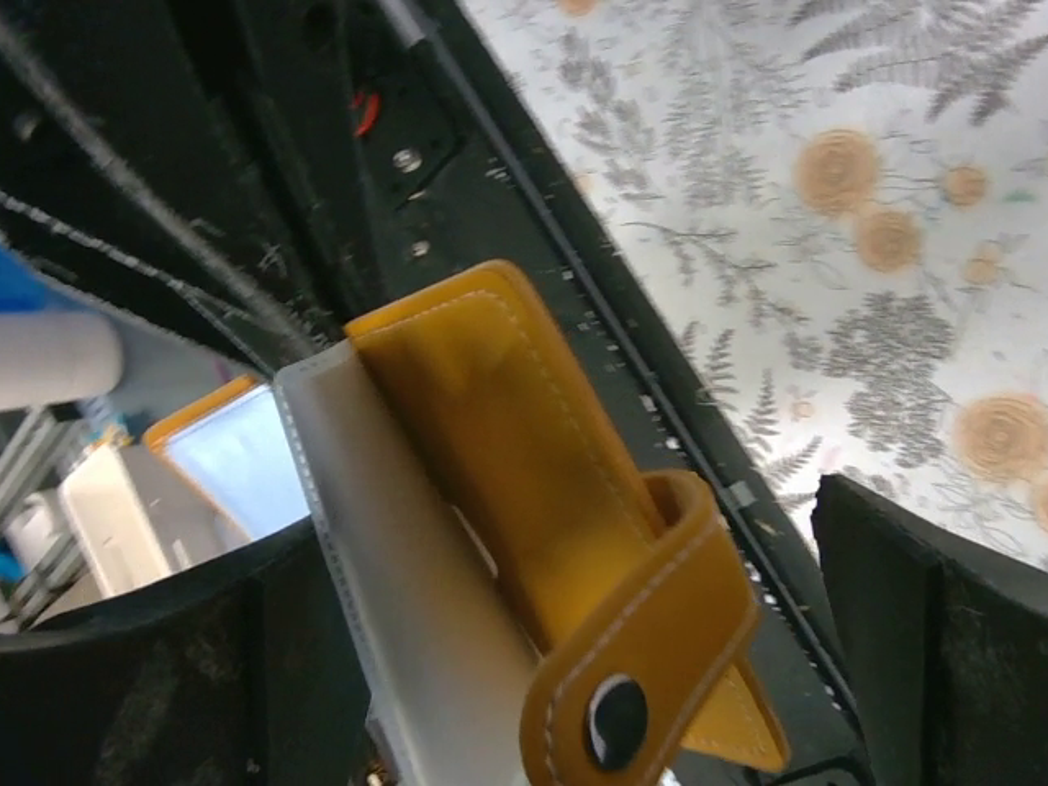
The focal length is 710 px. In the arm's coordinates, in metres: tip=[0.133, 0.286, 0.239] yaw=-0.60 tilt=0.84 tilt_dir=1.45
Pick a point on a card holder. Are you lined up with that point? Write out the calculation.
Card holder: pixel (498, 375)
Going straight down, the gripper lands at: (610, 488)
Gap right in the image ≈ 0.002 m
Gap up in the image ≈ 0.028 m
Image right, in the arm's axes = (cos(yaw), sin(yaw)) = (cos(-0.60), sin(-0.60)) = (0.825, -0.565)
Image up, in the arm's axes = (-sin(yaw), cos(yaw)) = (0.565, 0.825)
Move = gap right × image right + gap up × image up = 0.002 × (0.825, -0.565) + 0.028 × (0.565, 0.825) = (0.017, 0.022) m
Target = tip + move = (0.133, 0.286) + (0.017, 0.022) = (0.150, 0.308) m
Distance to move = √(0.017² + 0.022²) = 0.028 m
Lined up (within 0.02 m)? 0.028 ≥ 0.02, so no
